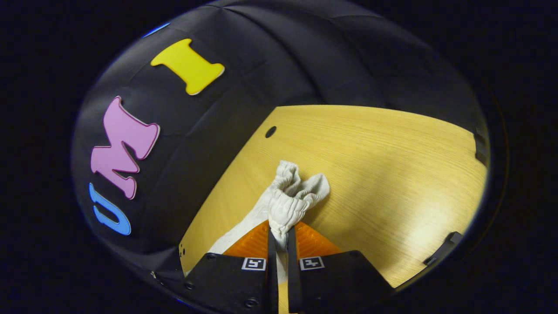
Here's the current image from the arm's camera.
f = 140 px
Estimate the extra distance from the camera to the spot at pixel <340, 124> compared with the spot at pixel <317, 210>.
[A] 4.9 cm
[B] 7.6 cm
B
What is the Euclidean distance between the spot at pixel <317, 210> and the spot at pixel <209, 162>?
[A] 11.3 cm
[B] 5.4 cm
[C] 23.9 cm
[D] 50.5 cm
D
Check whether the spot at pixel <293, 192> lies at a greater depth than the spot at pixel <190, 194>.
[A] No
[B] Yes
A
